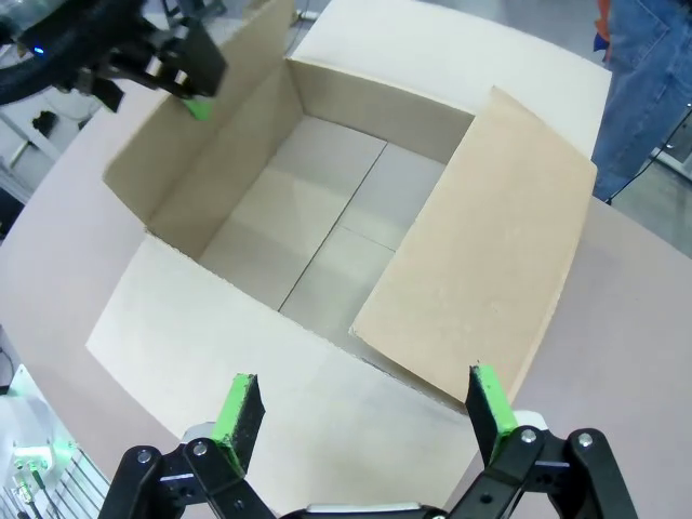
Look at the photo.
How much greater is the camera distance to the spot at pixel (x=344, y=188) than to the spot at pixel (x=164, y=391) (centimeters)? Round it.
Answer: 16 cm
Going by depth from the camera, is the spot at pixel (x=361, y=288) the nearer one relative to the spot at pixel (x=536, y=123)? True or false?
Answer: false
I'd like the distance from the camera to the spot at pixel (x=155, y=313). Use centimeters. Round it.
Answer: 31 cm
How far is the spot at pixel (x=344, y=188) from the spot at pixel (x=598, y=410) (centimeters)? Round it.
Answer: 37 cm
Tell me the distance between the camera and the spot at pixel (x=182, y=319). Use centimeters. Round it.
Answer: 31 cm
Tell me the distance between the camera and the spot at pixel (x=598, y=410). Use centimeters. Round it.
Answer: 32 cm
